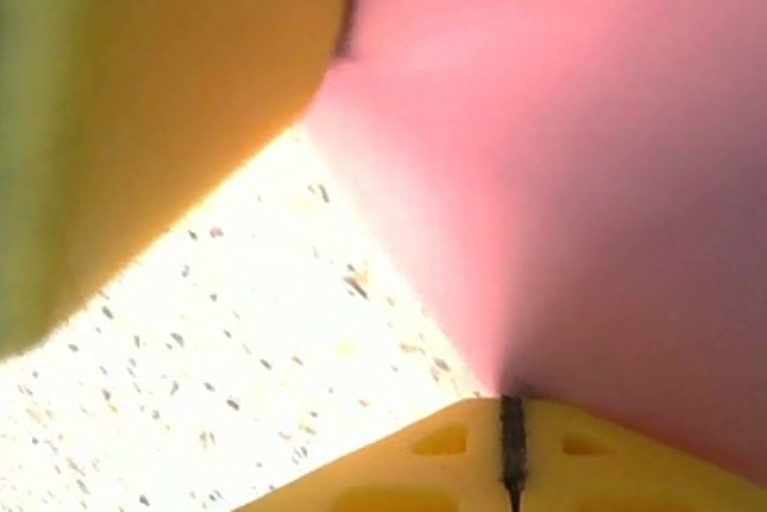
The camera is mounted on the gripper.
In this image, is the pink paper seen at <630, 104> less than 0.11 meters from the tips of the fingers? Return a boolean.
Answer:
True
